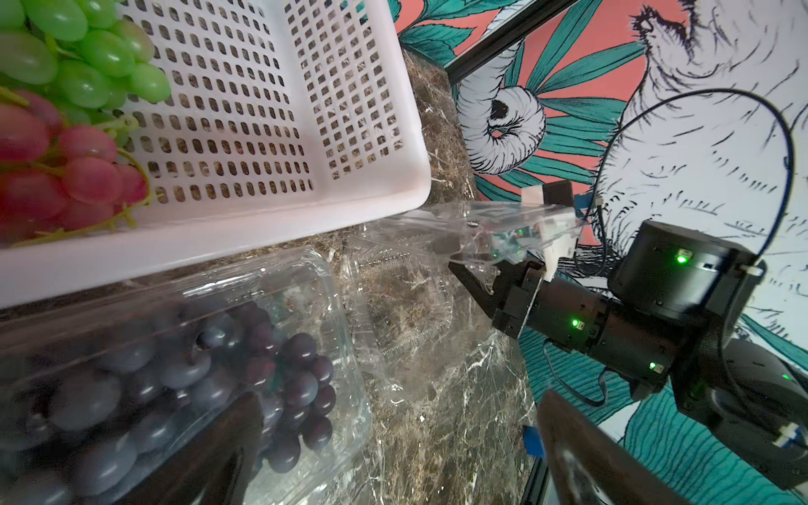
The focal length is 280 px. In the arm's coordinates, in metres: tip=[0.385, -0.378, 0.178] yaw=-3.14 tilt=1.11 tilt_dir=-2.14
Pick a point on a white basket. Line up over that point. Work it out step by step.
White basket: pixel (282, 150)
Where the gripper would land: (273, 391)
Error right in the image ≈ 0.005 m
Error up in the image ≈ 0.184 m
Image right, in the arm's axes = (cos(yaw), sin(yaw)) = (cos(-3.14), sin(-3.14)) = (-1.000, -0.002)
Image up, in the arm's axes = (-sin(yaw), cos(yaw)) = (0.002, -1.000)
Move = error right × image right + error up × image up = 0.005 × (-1.000, -0.002) + 0.184 × (0.002, -1.000) = (-0.005, -0.184) m
Target = tip + move = (0.385, -0.378) + (-0.005, -0.184) = (0.380, -0.562) m
Distance to move = √((-0.005)² + (-0.184)²) = 0.184 m
Lined up before the move (within 0.02 m)? 0.184 ≥ 0.02, so no
